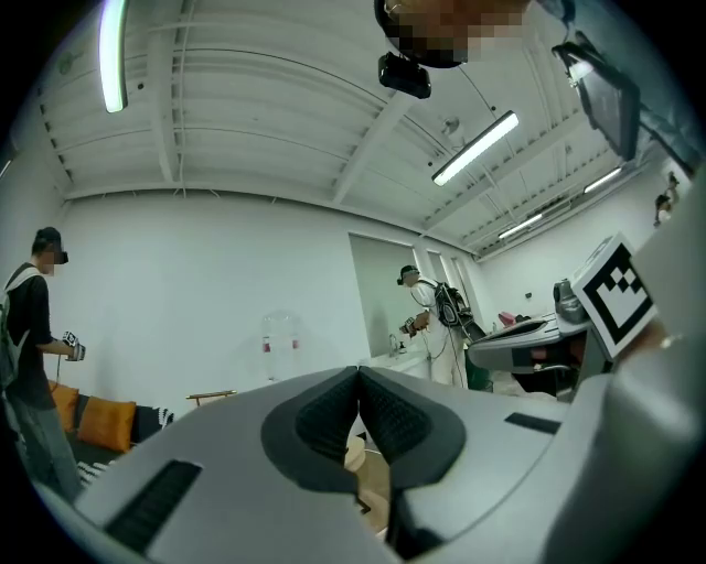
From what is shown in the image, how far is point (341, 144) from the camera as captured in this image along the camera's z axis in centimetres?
142.3

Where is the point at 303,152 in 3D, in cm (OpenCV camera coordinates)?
(-52.7, -135.4, 142.5)

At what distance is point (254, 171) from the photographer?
4.836ft

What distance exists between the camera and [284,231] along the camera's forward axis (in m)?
1.698

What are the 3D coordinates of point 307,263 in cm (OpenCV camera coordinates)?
(-50.1, -20.1, 170.6)

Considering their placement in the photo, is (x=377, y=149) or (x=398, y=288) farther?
(x=398, y=288)

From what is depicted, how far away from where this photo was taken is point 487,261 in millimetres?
4288

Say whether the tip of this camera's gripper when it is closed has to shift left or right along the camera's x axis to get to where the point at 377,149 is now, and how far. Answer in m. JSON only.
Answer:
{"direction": "right", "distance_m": 0.241}

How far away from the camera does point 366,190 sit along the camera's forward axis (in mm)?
2067

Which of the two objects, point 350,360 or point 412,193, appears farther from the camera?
point 412,193

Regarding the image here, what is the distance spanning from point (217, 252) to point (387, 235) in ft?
7.478

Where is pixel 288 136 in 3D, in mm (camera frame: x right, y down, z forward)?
(-633, -1407, 1220)

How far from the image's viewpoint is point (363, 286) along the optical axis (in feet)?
6.635

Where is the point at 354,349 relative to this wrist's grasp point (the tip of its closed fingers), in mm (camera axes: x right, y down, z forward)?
(-10, 626, 1503)

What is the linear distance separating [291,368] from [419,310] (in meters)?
2.035

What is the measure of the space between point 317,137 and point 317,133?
3.5cm

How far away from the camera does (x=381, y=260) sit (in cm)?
239.2

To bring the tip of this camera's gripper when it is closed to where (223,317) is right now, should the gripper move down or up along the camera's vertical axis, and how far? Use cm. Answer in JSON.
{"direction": "down", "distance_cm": 23.5}

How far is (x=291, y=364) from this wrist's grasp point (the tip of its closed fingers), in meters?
1.088

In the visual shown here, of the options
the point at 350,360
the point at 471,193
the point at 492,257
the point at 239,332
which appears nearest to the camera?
the point at 239,332

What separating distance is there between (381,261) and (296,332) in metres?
1.636

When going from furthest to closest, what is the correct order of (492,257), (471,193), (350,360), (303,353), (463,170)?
(492,257) > (471,193) > (463,170) > (350,360) > (303,353)

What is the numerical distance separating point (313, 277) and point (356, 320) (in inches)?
25.31

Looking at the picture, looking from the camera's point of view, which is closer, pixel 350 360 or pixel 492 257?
pixel 350 360

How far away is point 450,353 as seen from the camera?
49.64 inches

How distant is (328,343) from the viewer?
59.36 inches

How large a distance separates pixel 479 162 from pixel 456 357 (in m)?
2.276
